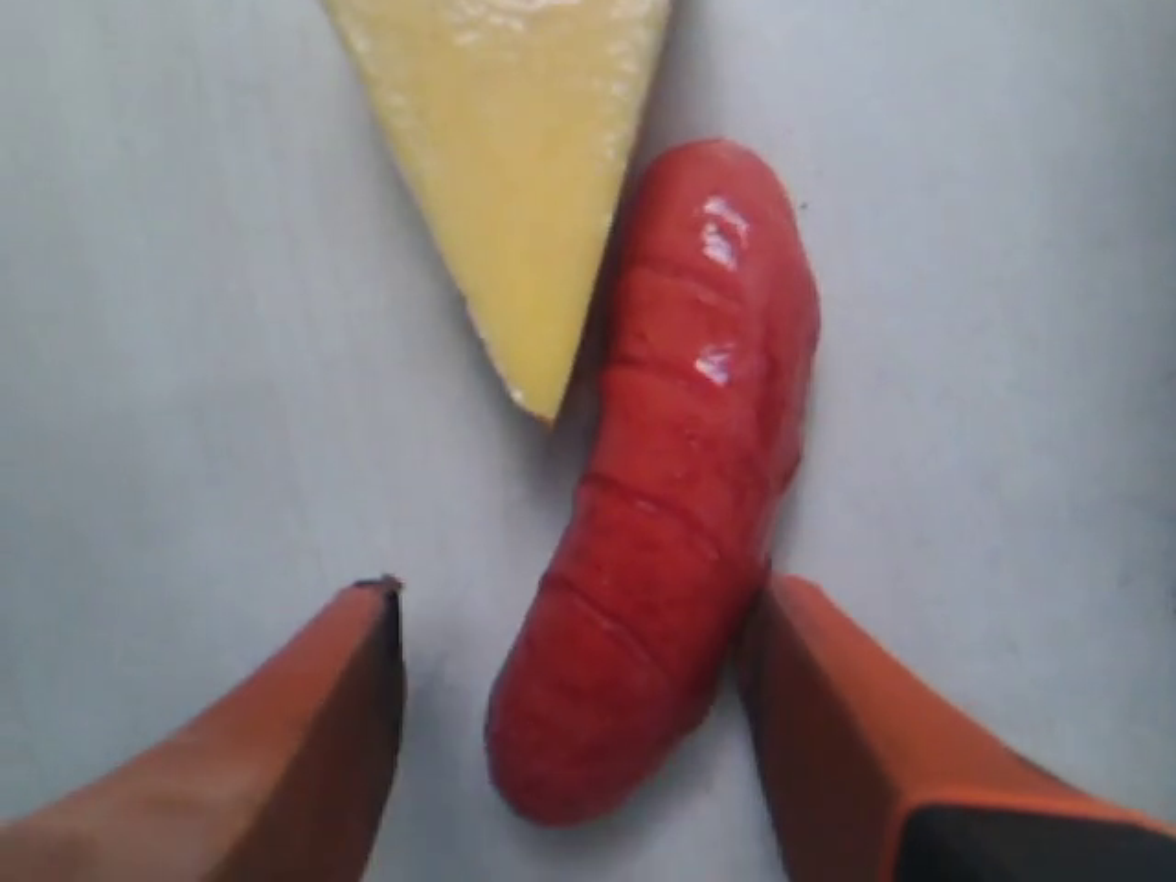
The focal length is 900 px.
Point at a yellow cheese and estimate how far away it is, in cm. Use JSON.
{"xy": [513, 149], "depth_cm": 10.1}
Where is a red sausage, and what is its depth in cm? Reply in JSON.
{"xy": [673, 495], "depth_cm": 10.9}
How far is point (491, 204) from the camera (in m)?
0.10
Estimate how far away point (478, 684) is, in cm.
14.2
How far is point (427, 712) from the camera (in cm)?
14.3
